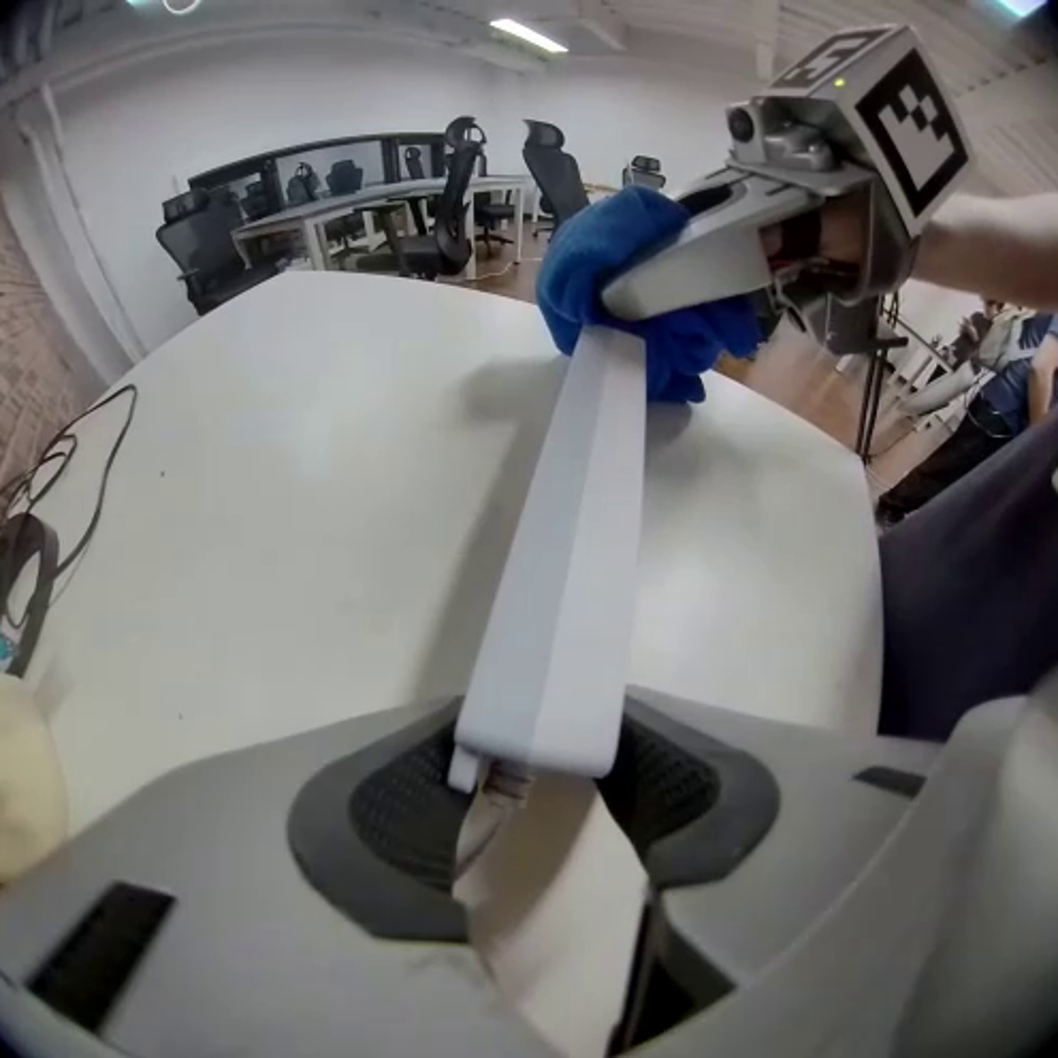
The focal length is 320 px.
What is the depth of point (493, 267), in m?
2.40
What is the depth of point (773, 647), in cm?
12.2
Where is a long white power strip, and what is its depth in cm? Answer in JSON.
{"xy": [547, 687], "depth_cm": 8.3}
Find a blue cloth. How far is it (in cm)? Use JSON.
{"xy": [683, 342], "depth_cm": 14.3}
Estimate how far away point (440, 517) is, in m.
0.14
